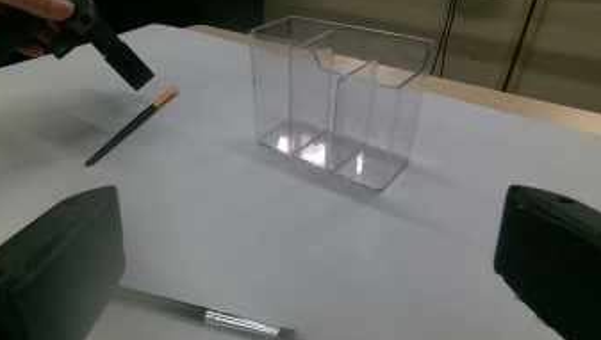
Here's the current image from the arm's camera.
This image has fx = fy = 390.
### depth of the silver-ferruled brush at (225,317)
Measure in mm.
Approx. 203 mm

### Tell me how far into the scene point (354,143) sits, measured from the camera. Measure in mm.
Approx. 284 mm

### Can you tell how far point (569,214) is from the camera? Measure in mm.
Approx. 78 mm

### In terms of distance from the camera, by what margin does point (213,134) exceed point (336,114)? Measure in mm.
Approx. 83 mm

